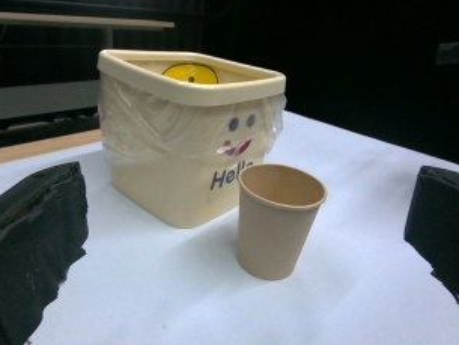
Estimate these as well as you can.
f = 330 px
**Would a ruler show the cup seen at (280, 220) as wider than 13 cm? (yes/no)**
No.

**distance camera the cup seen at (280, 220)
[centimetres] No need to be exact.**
24 cm, roughly.

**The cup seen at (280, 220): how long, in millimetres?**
around 101 mm

